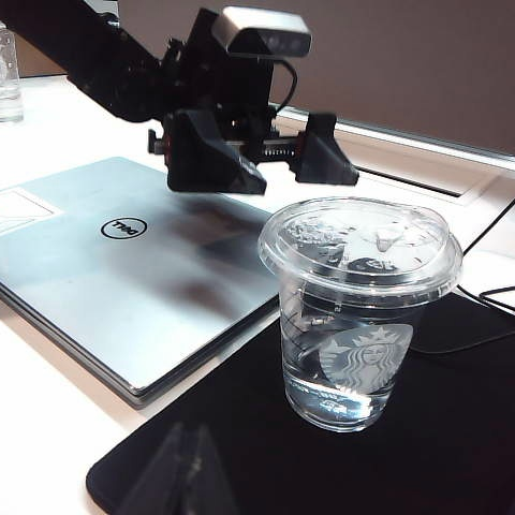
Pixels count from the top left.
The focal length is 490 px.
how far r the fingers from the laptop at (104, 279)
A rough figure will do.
approximately 285mm
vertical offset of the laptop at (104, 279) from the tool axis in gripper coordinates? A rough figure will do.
down: 124mm
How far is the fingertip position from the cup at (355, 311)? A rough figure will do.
approximately 135mm
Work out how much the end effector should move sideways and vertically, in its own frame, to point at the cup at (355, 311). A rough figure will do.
right: 59mm, then down: 52mm
